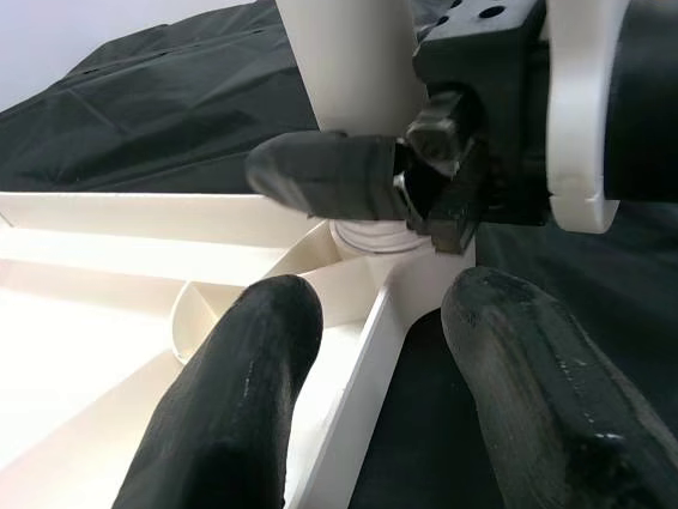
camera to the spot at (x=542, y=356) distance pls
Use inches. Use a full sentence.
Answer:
The spot at (x=542, y=356) sits 2.5 inches from the camera.
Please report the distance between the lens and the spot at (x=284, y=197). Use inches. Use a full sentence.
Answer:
The spot at (x=284, y=197) lies at roughly 5.8 inches from the camera.
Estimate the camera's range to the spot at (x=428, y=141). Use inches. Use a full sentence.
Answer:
The spot at (x=428, y=141) has a depth from the camera of 4.3 inches.
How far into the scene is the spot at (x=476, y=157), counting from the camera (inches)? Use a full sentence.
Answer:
The depth of the spot at (x=476, y=157) is 4.6 inches.
